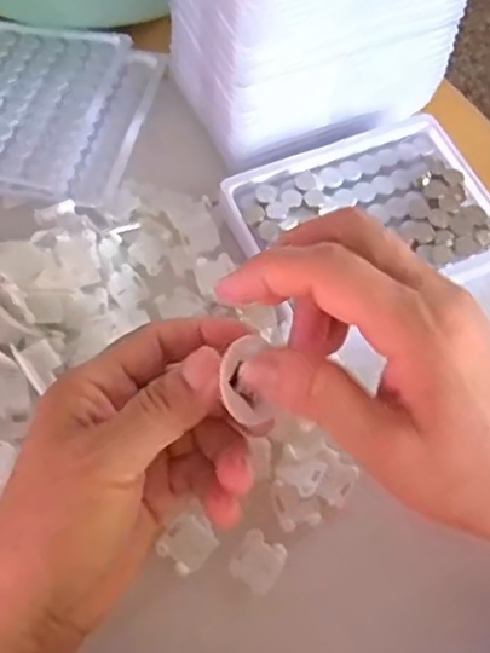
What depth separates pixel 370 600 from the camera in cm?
33.0

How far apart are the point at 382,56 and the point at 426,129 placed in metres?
0.048

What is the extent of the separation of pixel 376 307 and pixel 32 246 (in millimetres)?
196

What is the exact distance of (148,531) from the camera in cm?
31.4

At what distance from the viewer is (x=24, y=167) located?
41.1cm

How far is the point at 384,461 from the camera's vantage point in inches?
9.93

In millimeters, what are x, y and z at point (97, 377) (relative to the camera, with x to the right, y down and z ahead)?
(-57, 20, 297)

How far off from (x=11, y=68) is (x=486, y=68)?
4.259 feet

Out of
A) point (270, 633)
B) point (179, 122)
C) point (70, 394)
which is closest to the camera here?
point (70, 394)

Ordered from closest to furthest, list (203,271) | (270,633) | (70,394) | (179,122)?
(70,394)
(270,633)
(203,271)
(179,122)

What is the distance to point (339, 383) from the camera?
0.825 ft

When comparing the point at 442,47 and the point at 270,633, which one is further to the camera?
the point at 442,47

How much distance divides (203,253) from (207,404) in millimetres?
133

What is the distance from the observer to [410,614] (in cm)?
32.8

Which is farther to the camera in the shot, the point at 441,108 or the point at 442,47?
the point at 441,108

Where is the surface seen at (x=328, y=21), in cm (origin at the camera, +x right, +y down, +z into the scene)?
(4.0, -14.6, 35.9)

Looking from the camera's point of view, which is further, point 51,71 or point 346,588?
point 51,71

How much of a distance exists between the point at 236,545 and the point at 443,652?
3.70 inches

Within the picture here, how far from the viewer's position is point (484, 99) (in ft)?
4.724

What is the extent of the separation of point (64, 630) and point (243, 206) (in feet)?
0.700

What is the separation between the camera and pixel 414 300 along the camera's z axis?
0.243 metres

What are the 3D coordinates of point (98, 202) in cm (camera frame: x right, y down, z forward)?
(-7.8, -6.6, 40.3)

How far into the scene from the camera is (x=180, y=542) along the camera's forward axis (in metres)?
0.337
